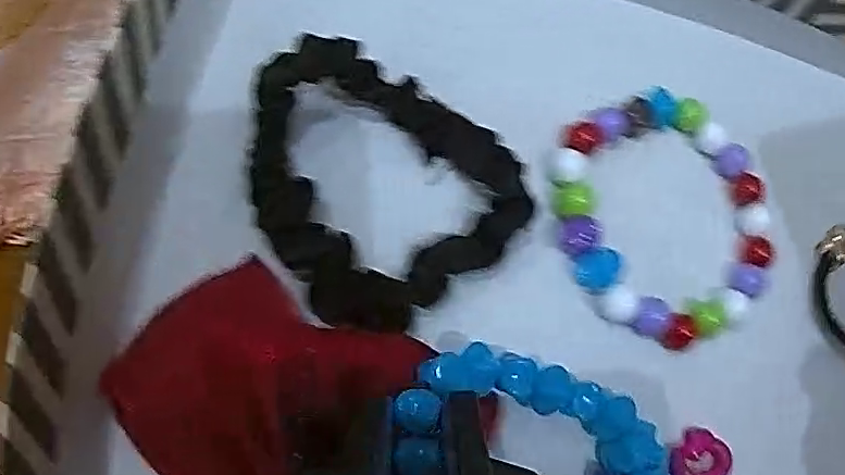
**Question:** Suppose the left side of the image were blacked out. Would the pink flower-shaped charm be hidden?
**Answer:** no

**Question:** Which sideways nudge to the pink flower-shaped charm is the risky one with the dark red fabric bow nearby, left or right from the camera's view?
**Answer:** left

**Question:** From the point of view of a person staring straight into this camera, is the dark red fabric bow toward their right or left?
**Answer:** right

